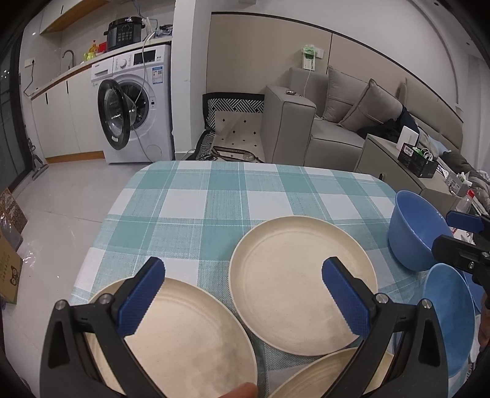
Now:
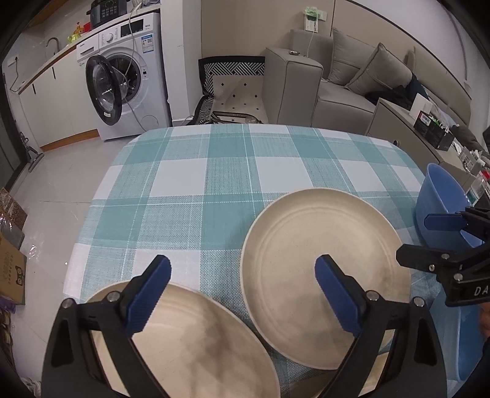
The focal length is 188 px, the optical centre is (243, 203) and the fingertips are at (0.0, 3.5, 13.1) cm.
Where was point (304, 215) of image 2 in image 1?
[284, 237]
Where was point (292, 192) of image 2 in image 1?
[275, 218]
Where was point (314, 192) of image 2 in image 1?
[293, 219]
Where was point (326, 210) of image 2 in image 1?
[303, 233]
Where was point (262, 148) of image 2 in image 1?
[253, 184]
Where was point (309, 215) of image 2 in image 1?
[288, 237]
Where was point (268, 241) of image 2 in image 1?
[252, 255]
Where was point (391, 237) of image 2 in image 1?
[361, 257]
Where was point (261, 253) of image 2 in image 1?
[246, 264]
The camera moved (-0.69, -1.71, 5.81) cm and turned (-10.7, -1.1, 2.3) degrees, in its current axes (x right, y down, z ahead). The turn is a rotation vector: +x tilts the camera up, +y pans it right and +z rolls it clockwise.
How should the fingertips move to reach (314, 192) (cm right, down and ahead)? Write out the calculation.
Same point in image 1: (293, 219)
Lens distortion: too large to triangulate
Depth ≈ 21.3 cm
Right of the camera ≈ 8.4 cm
Down from the camera ≈ -1.3 cm
From the fingertips = (right, down, depth) − fingertips = (8.4, -1.3, 21.3) − (0.0, 3.5, 13.1) = (8.4, -4.8, 8.2) cm
Between the fingers? no
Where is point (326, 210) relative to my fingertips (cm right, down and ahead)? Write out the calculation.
Same point in image 1: (303, 233)
Lens distortion: too large to triangulate
Depth ≈ 21.5 cm
Right of the camera ≈ 10.1 cm
Down from the camera ≈ 0.8 cm
From the fingertips = (right, down, depth) − fingertips = (10.1, 0.8, 21.5) − (0.0, 3.5, 13.1) = (10.1, -2.7, 8.4) cm
Between the fingers? no
